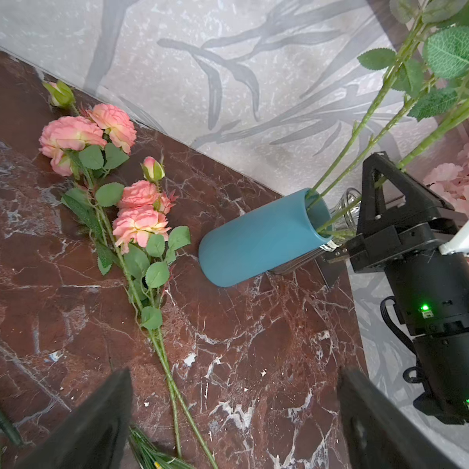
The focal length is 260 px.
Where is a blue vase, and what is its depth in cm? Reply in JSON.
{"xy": [272, 235], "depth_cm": 35.0}
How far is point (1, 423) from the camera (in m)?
0.244
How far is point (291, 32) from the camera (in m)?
0.384
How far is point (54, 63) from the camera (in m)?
0.399
